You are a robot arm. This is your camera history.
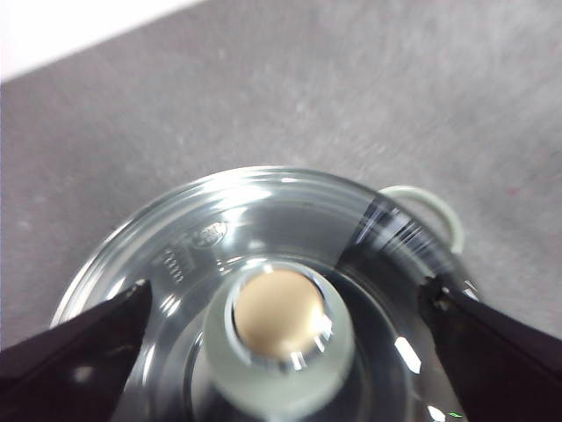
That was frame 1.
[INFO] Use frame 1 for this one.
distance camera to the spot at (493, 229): 0.430 metres
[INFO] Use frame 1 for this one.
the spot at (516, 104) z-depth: 0.539 metres
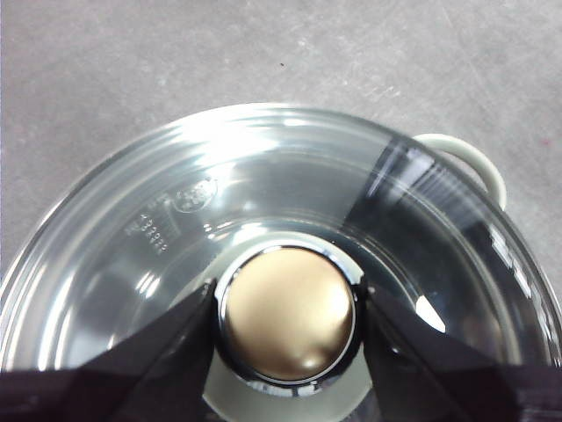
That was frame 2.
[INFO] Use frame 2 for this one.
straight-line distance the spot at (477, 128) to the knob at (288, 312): 0.366 metres
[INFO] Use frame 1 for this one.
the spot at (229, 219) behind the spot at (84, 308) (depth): 0.058 metres
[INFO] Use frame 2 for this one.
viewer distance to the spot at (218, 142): 0.199 metres
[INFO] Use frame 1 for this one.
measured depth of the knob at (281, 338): 0.168 metres
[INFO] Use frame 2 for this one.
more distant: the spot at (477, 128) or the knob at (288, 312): the spot at (477, 128)
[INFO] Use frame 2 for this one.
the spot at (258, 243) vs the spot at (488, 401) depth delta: 0.063 metres
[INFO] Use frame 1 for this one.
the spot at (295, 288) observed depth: 0.181 metres
